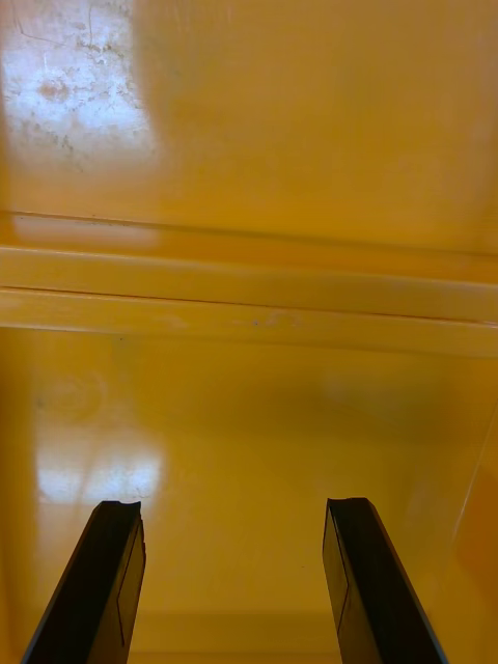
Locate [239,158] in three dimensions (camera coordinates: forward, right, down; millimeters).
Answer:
(195, 0, -78)

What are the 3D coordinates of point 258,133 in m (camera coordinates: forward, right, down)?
(0.192, 0.009, -0.089)

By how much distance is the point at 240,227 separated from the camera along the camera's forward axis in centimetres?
20.5

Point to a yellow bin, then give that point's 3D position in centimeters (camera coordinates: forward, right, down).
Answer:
[250,134], at (19.2, 0.5, -8.9)

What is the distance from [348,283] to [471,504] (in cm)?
20.8

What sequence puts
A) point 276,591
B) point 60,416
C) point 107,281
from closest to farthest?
point 107,281
point 60,416
point 276,591

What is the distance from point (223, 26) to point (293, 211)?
86 millimetres

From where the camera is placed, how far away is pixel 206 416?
23.6 centimetres

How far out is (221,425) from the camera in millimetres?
238

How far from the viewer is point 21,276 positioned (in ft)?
0.468

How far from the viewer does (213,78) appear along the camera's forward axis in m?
0.183

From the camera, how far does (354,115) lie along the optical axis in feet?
0.628

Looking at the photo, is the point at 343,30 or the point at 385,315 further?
the point at 343,30

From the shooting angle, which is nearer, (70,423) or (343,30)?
(343,30)

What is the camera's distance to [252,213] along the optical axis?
0.203 metres

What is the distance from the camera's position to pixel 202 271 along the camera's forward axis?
14.6cm

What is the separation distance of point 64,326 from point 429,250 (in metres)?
0.180

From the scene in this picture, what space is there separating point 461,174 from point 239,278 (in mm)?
137
